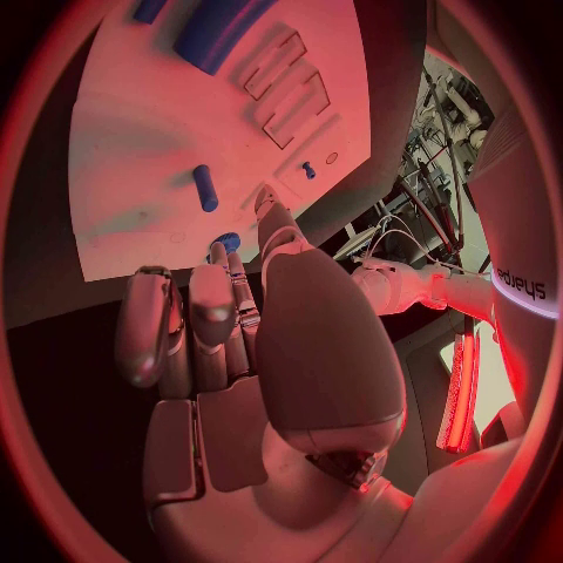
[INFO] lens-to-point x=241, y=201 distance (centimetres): 21.9
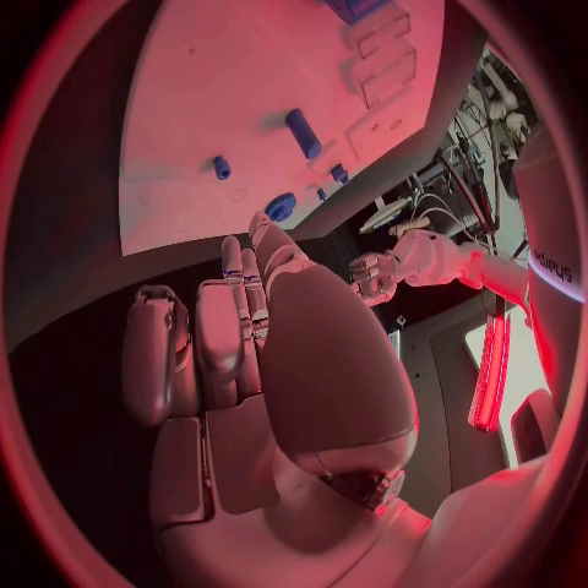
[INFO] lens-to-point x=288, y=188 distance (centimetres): 24.7
